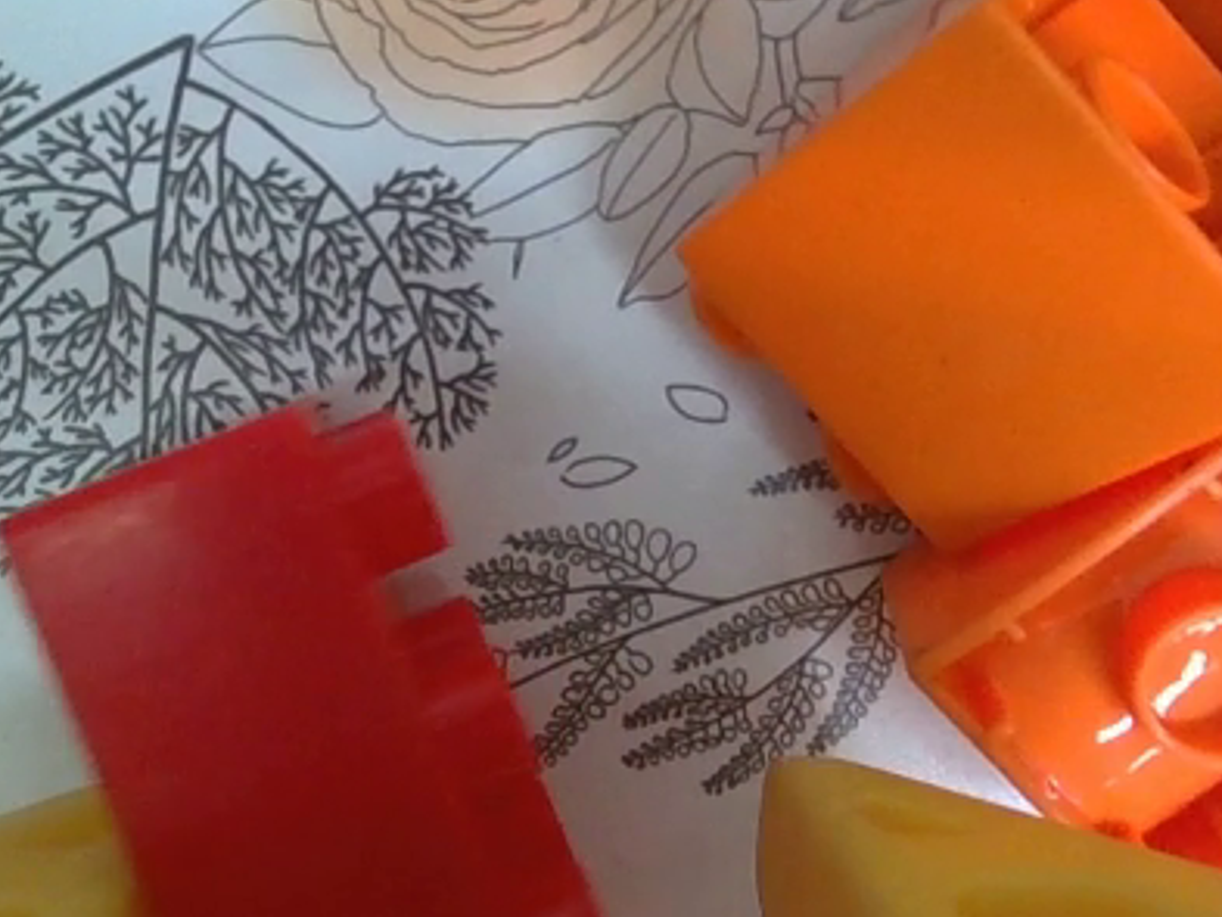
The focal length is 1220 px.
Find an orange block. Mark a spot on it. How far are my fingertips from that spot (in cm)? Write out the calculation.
Where the fingertips would meet: at (494, 814), depth: about 9.4 cm
Orange block: at (1030, 275), depth: about 7.6 cm
Ahead = object depth - fingertip depth = 7.6 - 9.4 = -1.8 cm
Right of the fingertips: about 3.4 cm
Down from the fingertips: about -4.0 cm
Total distance = sqrt(ahead^2 + right^2 + down^2) = sqrt((-1.8)^2 + 3.4^2 + (-4.0)^2) = 5.5 cm
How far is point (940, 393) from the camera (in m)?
0.084
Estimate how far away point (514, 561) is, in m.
0.103
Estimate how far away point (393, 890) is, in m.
0.071
